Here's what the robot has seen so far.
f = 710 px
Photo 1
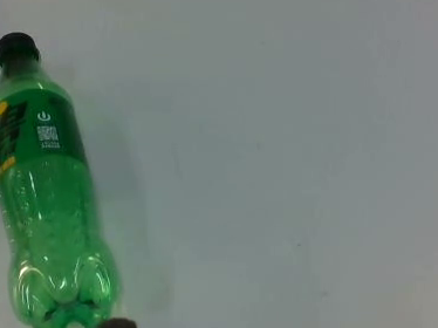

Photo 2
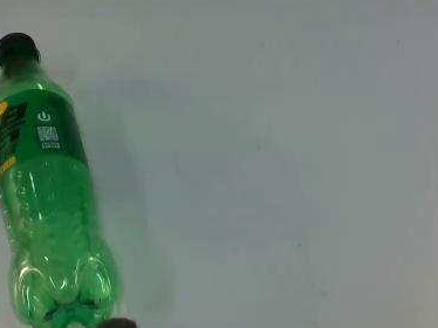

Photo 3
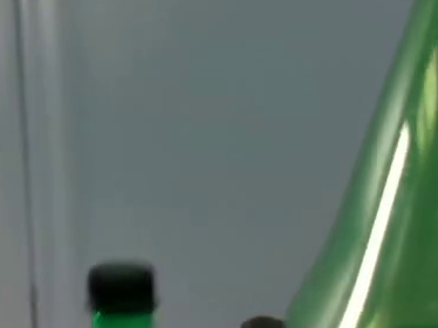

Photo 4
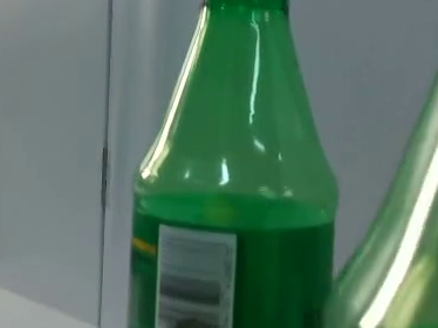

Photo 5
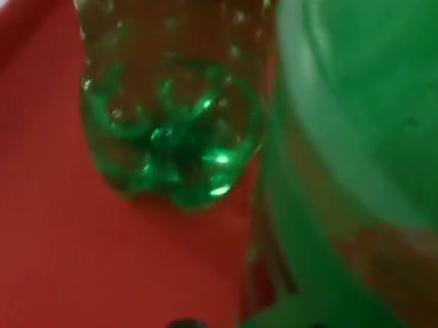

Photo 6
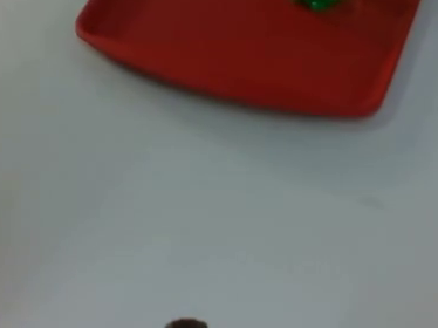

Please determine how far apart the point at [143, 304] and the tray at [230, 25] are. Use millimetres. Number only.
258
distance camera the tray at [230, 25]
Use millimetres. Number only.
604
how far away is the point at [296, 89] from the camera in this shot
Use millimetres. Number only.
560
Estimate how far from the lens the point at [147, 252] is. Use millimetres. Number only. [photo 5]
234
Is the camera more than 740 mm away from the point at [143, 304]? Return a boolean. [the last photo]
False
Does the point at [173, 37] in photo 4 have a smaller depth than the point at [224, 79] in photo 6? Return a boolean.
True
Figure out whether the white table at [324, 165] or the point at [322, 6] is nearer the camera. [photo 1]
white table at [324, 165]
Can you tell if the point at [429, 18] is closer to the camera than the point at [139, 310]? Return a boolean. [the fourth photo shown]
False
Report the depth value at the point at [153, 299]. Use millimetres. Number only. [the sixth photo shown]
466
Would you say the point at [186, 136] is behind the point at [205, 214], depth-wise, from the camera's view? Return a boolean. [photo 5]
False
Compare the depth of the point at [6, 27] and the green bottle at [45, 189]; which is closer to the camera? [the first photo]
green bottle at [45, 189]
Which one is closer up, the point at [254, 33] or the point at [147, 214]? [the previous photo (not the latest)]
point at [254, 33]
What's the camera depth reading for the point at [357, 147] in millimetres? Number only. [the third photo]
429
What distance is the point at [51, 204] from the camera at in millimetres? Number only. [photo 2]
415
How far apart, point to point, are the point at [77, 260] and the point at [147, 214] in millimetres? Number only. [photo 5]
29
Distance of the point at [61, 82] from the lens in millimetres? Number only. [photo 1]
560
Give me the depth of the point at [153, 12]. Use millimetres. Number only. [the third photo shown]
497
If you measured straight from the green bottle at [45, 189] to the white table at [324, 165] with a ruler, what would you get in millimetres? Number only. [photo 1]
201
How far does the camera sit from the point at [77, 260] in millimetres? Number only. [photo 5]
229
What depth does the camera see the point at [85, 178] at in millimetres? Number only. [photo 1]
445
